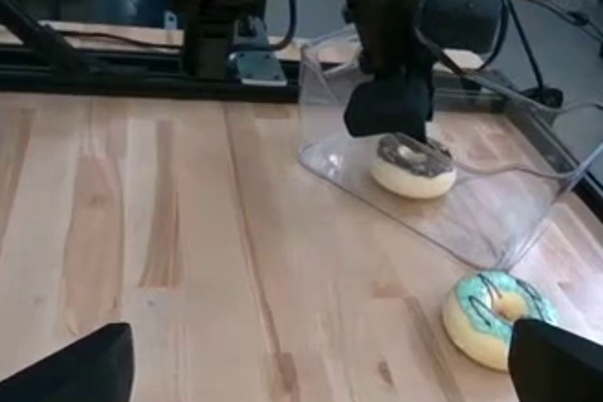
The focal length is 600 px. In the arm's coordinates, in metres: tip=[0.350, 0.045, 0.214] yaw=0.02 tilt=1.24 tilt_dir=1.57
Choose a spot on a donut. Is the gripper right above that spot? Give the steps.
Donut: at (493, 300)
Where the gripper would land: below the picture
Gap right in the picture ≈ 0.160 m
Gap up in the picture ≈ 0.241 m
Picture right, in the arm's axes = (cos(yaw), sin(yaw)) = (cos(0.02), sin(0.02)) = (1.000, 0.020)
Picture up, in the arm's axes = (-sin(yaw), cos(yaw)) = (-0.020, 1.000)
Move = gap right × picture right + gap up × picture up = 0.160 × (1.000, 0.020) + 0.241 × (-0.020, 1.000) = (0.155, 0.244) m
Goal = tip + move = (0.350, 0.045) + (0.155, 0.244) = (0.505, 0.289) m
Distance to move = √(0.155² + 0.244²) = 0.289 m
Lined up (within 0.02 m)? 0.289 ≥ 0.02, so no
